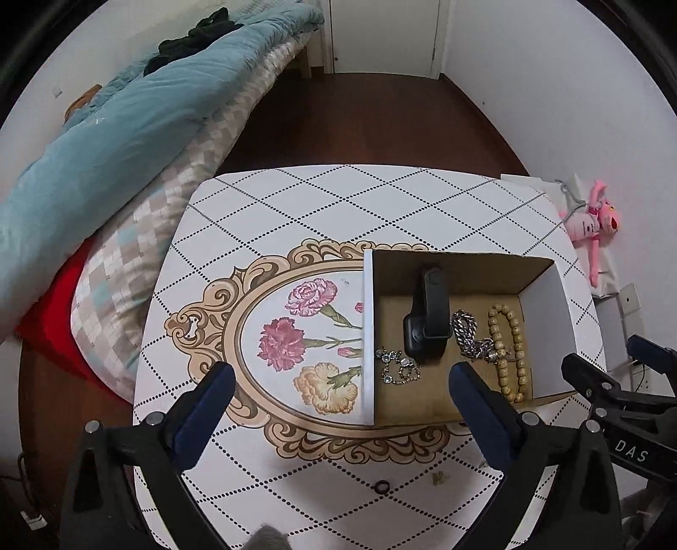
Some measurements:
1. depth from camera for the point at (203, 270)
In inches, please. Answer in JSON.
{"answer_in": 10.1}
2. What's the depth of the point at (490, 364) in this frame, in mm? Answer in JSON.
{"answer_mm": 203}
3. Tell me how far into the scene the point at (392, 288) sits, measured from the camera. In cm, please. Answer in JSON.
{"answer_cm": 22.3}
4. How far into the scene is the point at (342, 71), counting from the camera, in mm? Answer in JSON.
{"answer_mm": 1503}
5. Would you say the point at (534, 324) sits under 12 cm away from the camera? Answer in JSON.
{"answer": false}
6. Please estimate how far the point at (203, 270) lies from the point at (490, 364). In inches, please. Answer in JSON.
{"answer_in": 12.0}
